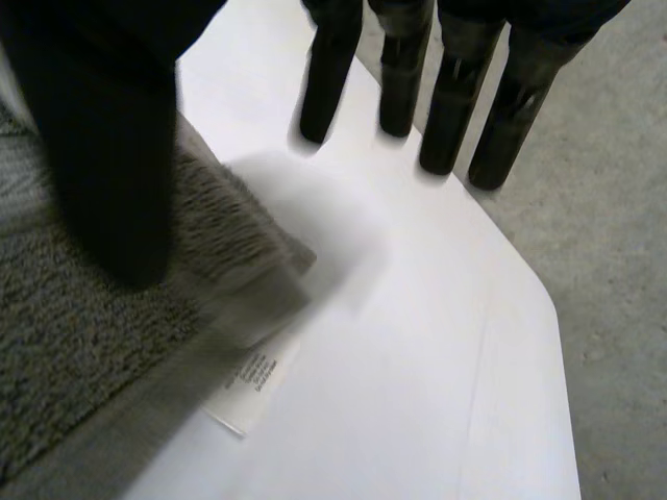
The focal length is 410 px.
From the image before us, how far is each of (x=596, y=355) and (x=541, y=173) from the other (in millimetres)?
278

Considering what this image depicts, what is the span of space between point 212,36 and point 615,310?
1.892 feet

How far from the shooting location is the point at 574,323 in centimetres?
56.9

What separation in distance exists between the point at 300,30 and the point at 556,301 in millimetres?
481

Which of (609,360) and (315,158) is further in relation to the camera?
(609,360)

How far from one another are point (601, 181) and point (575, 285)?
0.144 m

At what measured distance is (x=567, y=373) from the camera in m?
0.600

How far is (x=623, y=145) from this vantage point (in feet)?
1.521

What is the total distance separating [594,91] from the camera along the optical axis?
0.454m

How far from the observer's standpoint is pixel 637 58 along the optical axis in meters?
0.429

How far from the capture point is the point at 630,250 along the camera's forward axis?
50.5 cm

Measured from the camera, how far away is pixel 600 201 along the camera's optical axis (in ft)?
1.626

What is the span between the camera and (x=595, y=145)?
18.69 inches

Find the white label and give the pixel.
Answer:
(251, 384)

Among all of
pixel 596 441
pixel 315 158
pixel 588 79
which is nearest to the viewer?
pixel 315 158

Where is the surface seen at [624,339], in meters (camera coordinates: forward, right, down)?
(0.549, 0.398, 0.125)

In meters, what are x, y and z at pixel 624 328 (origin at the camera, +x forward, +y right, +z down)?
(0.544, 0.395, 0.110)

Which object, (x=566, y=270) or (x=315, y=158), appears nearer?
(x=315, y=158)
